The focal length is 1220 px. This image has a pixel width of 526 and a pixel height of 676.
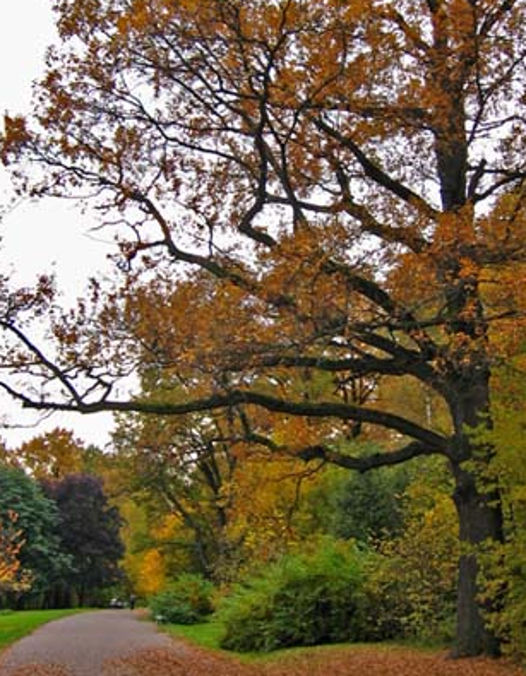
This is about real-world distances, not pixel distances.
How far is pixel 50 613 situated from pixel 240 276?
3636 cm

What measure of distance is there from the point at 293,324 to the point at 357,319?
4.19 feet

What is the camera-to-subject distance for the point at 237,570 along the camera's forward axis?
3219 centimetres

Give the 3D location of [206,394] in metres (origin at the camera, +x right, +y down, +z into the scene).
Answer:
(-0.76, 0.76, 16.67)

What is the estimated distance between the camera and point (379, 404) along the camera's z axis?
30417 mm

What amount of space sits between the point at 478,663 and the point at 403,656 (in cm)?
232

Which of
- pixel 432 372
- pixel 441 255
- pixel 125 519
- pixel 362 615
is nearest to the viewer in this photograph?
pixel 441 255

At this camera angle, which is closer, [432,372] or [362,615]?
[432,372]

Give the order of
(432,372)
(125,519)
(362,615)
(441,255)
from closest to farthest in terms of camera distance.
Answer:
(441,255)
(432,372)
(362,615)
(125,519)

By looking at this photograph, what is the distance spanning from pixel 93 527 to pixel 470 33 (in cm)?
5041

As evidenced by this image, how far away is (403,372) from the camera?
17.1 m

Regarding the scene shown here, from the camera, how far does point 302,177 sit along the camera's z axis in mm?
16472

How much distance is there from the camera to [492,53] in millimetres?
14972

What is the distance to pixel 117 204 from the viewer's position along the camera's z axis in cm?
1699

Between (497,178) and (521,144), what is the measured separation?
0.91 m

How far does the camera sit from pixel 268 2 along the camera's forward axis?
15438 millimetres

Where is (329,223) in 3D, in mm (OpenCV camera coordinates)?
(908, -1561, 16521)

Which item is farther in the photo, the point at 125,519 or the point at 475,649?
the point at 125,519

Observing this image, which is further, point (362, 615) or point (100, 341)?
point (362, 615)

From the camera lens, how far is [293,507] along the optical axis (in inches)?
1129

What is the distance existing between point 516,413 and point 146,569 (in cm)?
4134

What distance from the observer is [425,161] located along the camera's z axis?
17034mm

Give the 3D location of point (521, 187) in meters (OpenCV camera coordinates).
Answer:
(3.36, -1.95, 15.63)
